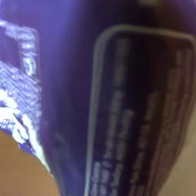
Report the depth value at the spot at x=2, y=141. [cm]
35.9 cm

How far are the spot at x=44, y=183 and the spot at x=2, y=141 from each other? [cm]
12.0 cm

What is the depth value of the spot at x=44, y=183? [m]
0.318 m

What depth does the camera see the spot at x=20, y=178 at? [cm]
33.2 cm

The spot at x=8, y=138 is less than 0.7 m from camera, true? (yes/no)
yes

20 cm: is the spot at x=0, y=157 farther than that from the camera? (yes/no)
yes

